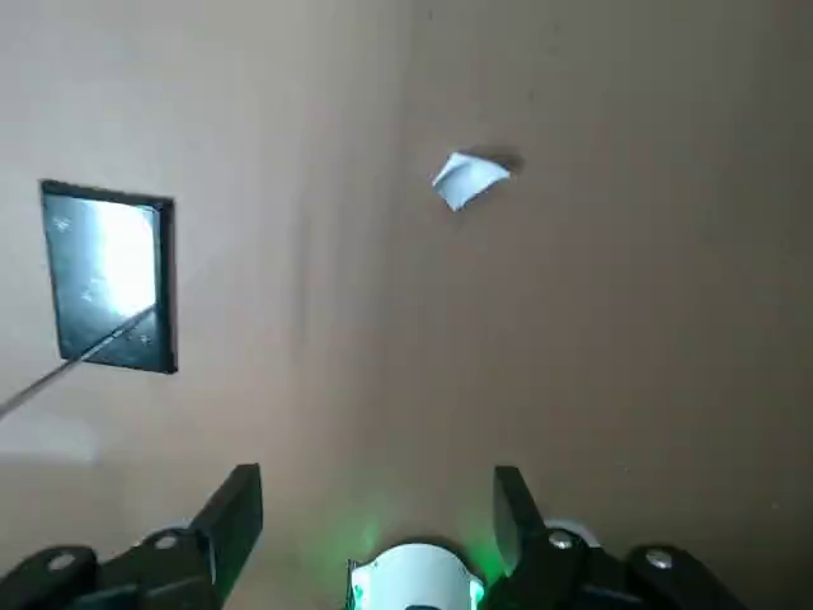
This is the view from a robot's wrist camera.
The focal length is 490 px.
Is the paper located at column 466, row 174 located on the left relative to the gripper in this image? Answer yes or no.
no

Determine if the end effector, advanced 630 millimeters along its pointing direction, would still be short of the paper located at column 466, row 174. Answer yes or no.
no

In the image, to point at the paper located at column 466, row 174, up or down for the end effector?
Looks like up.

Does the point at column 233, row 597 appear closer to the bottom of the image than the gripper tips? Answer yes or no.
Yes.

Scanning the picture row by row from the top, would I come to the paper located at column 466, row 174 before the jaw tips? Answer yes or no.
Yes.

